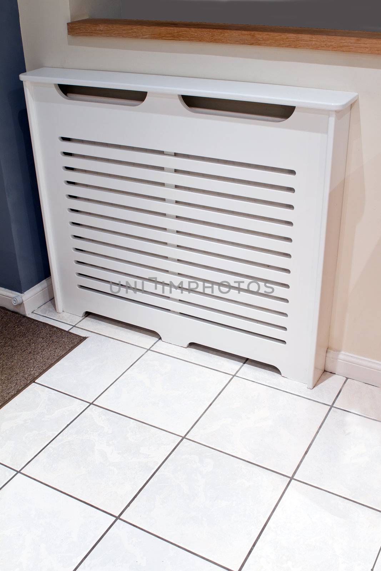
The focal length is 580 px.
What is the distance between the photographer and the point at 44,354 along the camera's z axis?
196cm

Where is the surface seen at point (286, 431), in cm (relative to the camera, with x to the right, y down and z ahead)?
(27, 41, 163)

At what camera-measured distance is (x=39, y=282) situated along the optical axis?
7.34ft

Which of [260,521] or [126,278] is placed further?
[126,278]

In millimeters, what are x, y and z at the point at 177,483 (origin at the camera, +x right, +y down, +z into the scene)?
(-33, 504, 1475)

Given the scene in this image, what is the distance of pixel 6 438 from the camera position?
163 centimetres

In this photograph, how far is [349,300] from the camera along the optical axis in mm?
1746

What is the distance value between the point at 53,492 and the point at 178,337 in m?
0.69

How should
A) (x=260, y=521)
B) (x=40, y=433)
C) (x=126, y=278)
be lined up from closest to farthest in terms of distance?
(x=260, y=521) → (x=40, y=433) → (x=126, y=278)

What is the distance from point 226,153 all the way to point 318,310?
52 centimetres

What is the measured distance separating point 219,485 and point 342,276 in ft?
2.31

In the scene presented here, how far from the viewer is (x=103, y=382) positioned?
1.83 m

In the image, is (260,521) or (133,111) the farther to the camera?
(133,111)

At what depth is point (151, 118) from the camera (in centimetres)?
167

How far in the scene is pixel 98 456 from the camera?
1556 millimetres

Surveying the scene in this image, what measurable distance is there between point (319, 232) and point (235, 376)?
0.55 m

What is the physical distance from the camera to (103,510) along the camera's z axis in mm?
1404

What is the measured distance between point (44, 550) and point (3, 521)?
14cm

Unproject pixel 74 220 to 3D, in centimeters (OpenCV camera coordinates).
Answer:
(-40, -23, 199)

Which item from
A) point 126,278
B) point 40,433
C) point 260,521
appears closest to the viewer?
point 260,521

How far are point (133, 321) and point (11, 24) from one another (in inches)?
41.6

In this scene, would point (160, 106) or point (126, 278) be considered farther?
point (126, 278)

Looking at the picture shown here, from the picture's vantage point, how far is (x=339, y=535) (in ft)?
4.38
